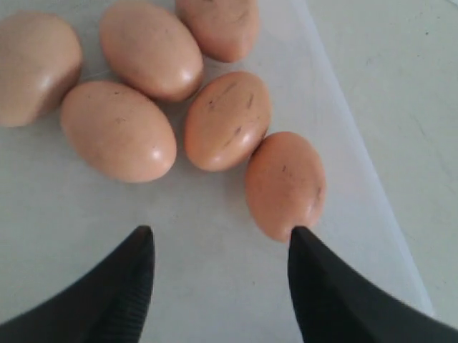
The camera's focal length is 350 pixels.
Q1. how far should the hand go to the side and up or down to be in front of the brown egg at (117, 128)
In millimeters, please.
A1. 47 millimeters to the left, 30 millimeters up.

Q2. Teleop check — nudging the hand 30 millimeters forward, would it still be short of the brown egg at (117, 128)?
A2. Yes.

